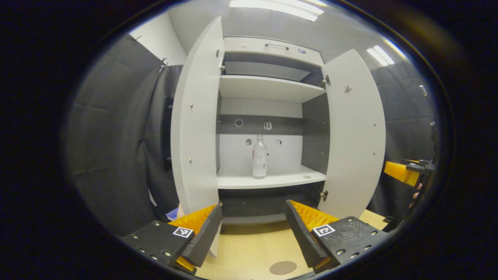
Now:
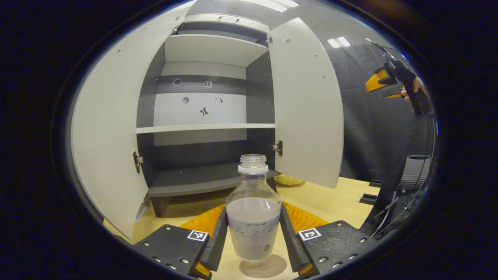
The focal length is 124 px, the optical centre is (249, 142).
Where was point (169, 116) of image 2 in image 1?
[234, 156]
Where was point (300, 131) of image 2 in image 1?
[341, 188]
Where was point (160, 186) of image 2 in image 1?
[229, 217]
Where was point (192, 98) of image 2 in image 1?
[254, 140]
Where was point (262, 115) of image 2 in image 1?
[316, 161]
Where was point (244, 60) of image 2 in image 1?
[300, 98]
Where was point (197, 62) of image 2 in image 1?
[254, 100]
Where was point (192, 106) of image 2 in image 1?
[254, 148]
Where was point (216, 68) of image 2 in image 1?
[274, 107]
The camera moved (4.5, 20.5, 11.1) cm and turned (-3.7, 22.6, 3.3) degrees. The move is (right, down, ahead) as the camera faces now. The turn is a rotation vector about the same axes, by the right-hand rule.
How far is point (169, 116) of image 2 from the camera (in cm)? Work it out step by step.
Same point in image 1: (234, 156)
Lens distortion: too large to triangulate
Estimated depth ≈ 51.6 cm
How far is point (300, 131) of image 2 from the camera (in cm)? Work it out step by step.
Same point in image 1: (341, 188)
Lens distortion: too large to triangulate
Estimated depth ≈ 37.4 cm
